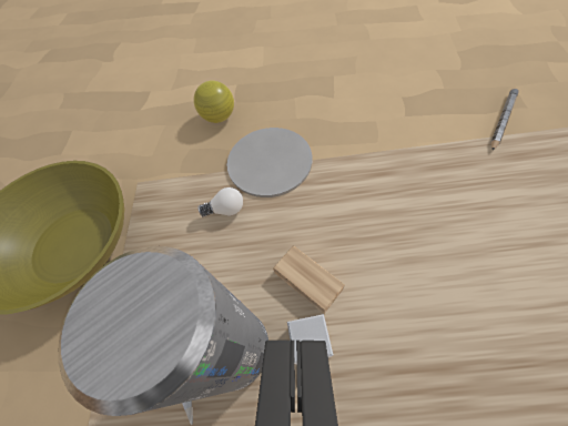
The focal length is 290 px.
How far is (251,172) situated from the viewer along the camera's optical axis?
28.0 cm

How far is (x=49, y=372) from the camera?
0.214 m

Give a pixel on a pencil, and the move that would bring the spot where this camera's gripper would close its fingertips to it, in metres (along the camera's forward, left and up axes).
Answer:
(504, 118), offset (0.125, -0.208, 0.164)

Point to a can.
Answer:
(156, 335)

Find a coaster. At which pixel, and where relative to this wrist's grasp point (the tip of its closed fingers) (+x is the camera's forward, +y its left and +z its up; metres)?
[270, 162], offset (0.131, 0.020, 0.121)

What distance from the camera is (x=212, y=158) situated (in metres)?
0.301

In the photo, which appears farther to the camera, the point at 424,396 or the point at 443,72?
the point at 443,72

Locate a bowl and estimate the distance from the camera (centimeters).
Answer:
(56,232), 26.8 centimeters

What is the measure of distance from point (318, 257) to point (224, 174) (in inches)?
4.99

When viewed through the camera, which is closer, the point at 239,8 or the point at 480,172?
the point at 480,172

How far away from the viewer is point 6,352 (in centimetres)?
22.4

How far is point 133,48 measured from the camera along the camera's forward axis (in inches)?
16.45

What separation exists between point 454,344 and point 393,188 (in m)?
0.131

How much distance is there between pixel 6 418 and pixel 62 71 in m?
0.418

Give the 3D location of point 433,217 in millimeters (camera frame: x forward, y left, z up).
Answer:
(243, -126, -4)

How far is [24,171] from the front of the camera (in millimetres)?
318

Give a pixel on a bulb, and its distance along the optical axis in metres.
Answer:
(223, 203), 0.244 metres

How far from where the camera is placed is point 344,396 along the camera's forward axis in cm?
18.8

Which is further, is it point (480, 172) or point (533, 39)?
point (533, 39)

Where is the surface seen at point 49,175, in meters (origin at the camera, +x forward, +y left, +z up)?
(0.266, 0.217, 0.034)

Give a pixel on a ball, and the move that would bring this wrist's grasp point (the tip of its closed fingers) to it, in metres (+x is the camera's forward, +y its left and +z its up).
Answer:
(213, 101), offset (0.138, 0.078, 0.184)

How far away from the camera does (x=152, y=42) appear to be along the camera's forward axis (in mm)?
420

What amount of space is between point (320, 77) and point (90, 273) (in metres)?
0.311
